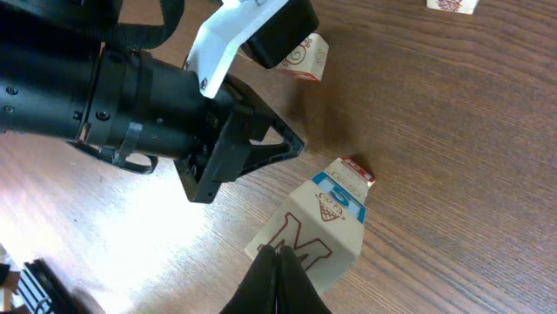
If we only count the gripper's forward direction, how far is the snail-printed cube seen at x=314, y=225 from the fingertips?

approx. 9 mm

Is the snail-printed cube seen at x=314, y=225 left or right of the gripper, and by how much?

right: 14 mm

